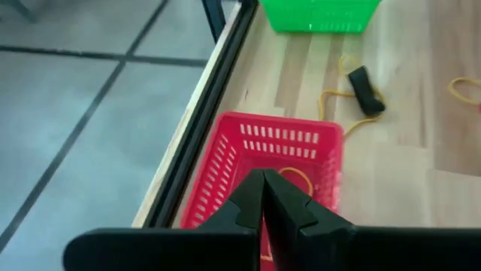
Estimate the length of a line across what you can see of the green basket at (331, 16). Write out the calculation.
Actual span ~ 13.4 cm
Edge pixels: (267, 16), (371, 16)
Span in pixels = 371 - 267 = 104 px
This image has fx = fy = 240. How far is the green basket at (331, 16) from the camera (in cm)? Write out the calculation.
Depth = focal length * actual span / span in pixels = 240 * 13.4 / 104 = 30.9 cm
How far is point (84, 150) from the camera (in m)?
1.513
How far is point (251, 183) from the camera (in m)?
0.088
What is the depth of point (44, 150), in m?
1.577
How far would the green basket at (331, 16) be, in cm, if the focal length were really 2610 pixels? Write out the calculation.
Depth = focal length * actual span / span in pixels = 2610 * 13.4 / 104 = 336.3 cm
